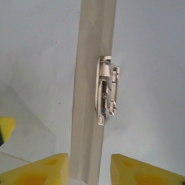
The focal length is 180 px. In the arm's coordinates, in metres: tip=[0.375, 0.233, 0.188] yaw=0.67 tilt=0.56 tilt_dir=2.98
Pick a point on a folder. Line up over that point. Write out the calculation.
Folder: at (88, 102)
Spot straight below the gripper: (137, 114)
Offset right in the image ≈ -0.075 m
Offset up in the image ≈ 0.015 m
Image right, in the arm's axes = (cos(yaw), sin(yaw)) = (cos(0.67), sin(0.67)) = (0.784, 0.621)
Image up, in the arm's axes = (-sin(yaw), cos(yaw)) = (-0.621, 0.784)
Move = offset right × image right + offset up × image up = -0.075 × (0.784, 0.621) + 0.015 × (-0.621, 0.784) = (-0.068, -0.035) m
Target = tip + move = (0.375, 0.233) + (-0.068, -0.035) = (0.307, 0.198) m
Distance to move = √((-0.068)² + (-0.035)²) = 0.076 m
Lined up already (within 0.02 m)? 0.076 ≥ 0.02, so no
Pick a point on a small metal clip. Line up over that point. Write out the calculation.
Small metal clip: at (107, 86)
Spot straight below the gripper: (137, 114)
Offset right in the image ≈ -0.044 m
Offset up in the image ≈ 0.040 m
Image right, in the arm's axes = (cos(yaw), sin(yaw)) = (cos(0.67), sin(0.67)) = (0.784, 0.621)
Image up, in the arm's axes = (-sin(yaw), cos(yaw)) = (-0.621, 0.784)
Move = offset right × image right + offset up × image up = -0.044 × (0.784, 0.621) + 0.040 × (-0.621, 0.784) = (-0.059, 0.004) m
Target = tip + move = (0.375, 0.233) + (-0.059, 0.004) = (0.316, 0.237) m
Distance to move = √((-0.059)² + 0.004²) = 0.059 m
Lined up already (within 0.02 m)? 0.059 ≥ 0.02, so no
